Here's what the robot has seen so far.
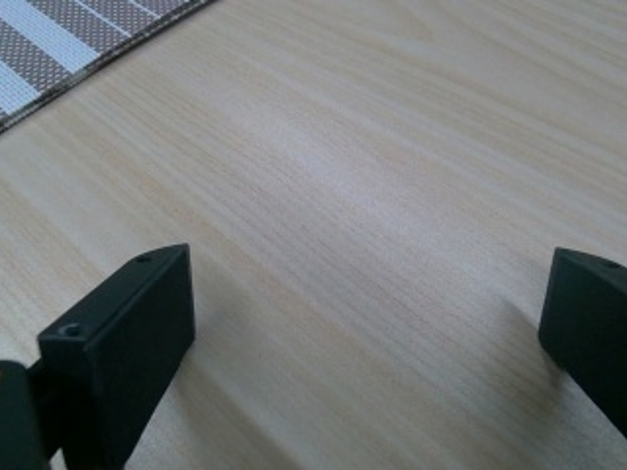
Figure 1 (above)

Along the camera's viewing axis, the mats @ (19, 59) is 14.9 cm out.
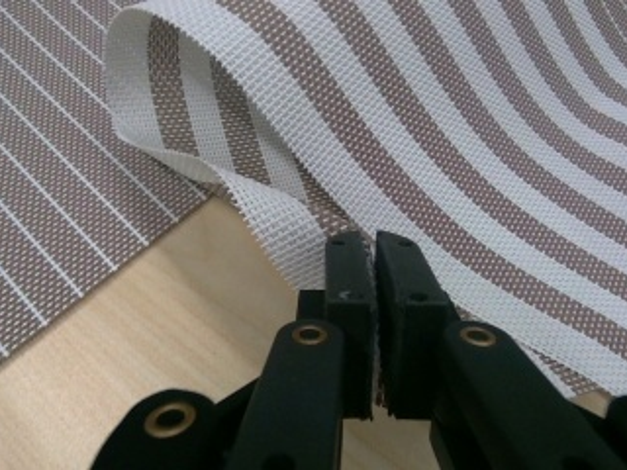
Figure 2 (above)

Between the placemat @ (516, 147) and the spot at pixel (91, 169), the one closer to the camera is the spot at pixel (91, 169).
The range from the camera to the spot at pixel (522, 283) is 16.5 cm.
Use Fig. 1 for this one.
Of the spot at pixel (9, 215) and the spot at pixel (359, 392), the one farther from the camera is the spot at pixel (9, 215).
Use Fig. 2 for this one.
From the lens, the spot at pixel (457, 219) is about 17.6 cm away.
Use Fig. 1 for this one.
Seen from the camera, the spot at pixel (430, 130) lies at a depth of 13.8 cm.
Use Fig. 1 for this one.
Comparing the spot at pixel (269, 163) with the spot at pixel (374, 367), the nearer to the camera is the spot at pixel (374, 367).
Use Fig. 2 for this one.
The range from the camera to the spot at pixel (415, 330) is 7.9 cm.
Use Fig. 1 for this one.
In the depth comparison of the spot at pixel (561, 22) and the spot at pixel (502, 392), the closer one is the spot at pixel (502, 392).
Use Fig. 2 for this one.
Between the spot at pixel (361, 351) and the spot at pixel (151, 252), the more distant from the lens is the spot at pixel (151, 252).
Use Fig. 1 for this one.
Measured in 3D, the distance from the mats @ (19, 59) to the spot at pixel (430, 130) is 14.3 cm.
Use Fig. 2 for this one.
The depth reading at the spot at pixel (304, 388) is 6.2 cm.
